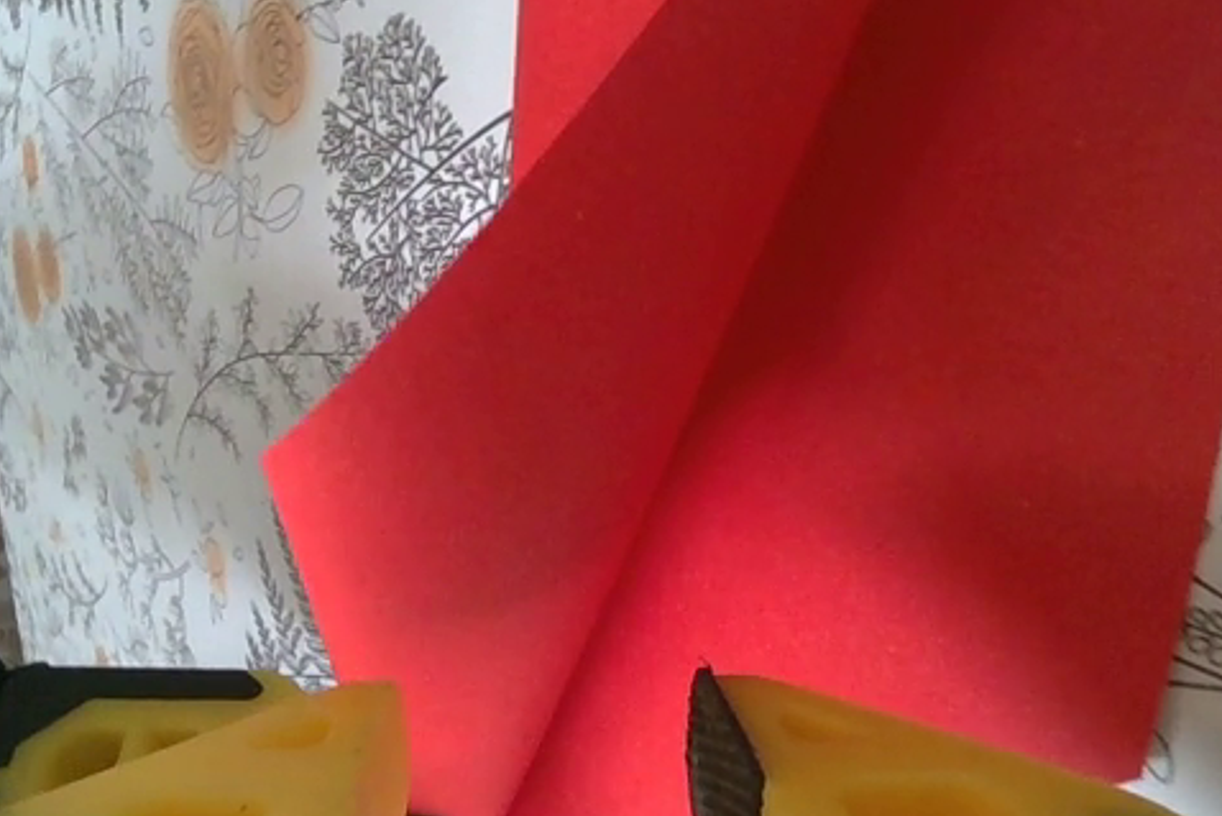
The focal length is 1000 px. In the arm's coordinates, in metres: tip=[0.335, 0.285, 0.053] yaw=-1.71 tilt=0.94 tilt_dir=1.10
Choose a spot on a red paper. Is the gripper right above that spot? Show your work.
Red paper: pixel (888, 464)
Going straight down, the gripper lands at: (801, 611)
Gap right in the picture ≈ 0.009 m
Gap up in the picture ≈ 0.019 m
Picture right, in the arm's axes = (cos(yaw), sin(yaw)) = (cos(-1.71), sin(-1.71)) = (-0.139, -0.990)
Picture up, in the arm's axes = (-sin(yaw), cos(yaw)) = (0.990, -0.139)
Move = gap right × picture right + gap up × picture up = 0.009 × (-0.139, -0.990) + 0.019 × (0.990, -0.139) = (0.018, -0.012) m
Goal = tip + move = (0.335, 0.285) + (0.018, -0.012) = (0.353, 0.273) m
Length of the move = √(0.018² + (-0.012)²) = 0.022 m
Lined up (within 0.02 m)? 0.022 ≥ 0.02, so no
